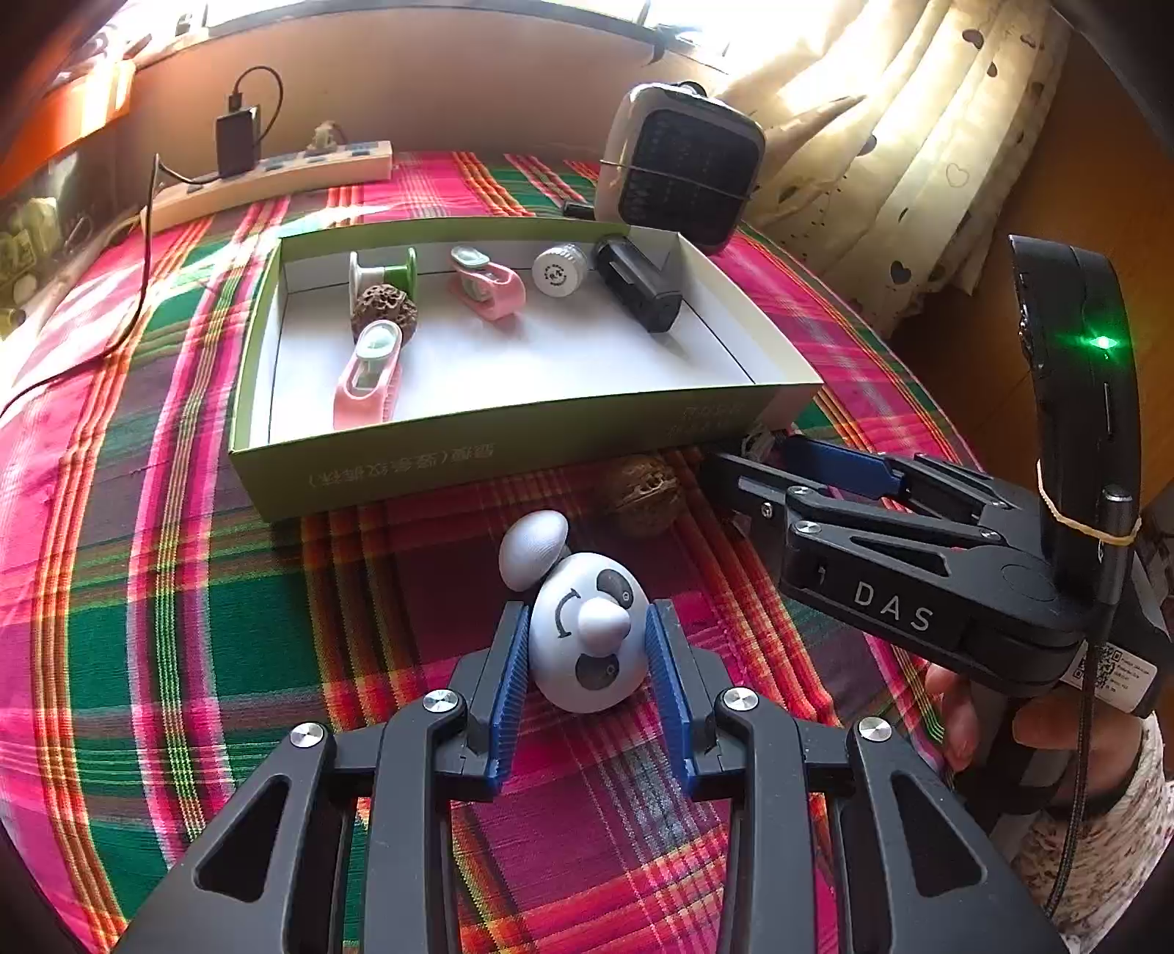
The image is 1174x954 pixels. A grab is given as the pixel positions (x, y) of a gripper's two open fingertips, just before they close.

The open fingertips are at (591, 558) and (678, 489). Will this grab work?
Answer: Yes

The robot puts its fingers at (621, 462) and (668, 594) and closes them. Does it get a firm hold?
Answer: No

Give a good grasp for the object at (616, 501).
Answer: [[589, 583], [690, 481]]

